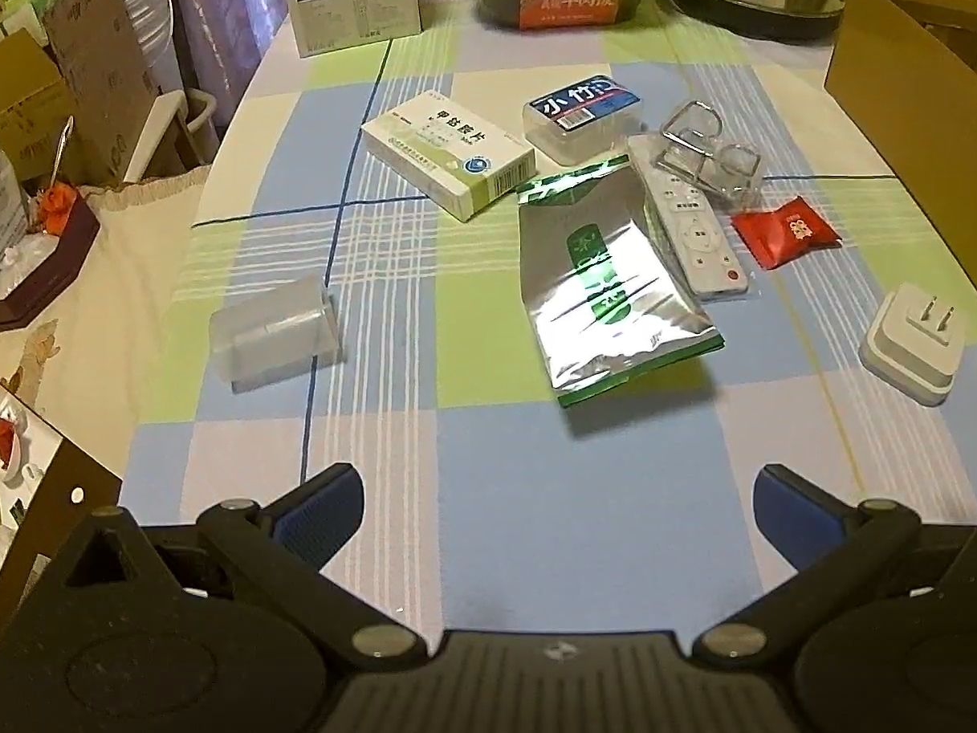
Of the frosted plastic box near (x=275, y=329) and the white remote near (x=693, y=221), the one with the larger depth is the white remote.
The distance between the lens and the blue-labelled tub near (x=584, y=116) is 42.2 centimeters.
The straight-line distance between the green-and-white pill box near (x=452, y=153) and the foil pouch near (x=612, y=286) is 18.1 centimeters.
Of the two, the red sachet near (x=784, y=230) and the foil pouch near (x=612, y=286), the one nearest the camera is the foil pouch.
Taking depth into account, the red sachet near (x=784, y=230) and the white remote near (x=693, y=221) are 6.3 centimeters apart.
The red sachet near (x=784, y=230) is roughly 3.6 centimeters across.
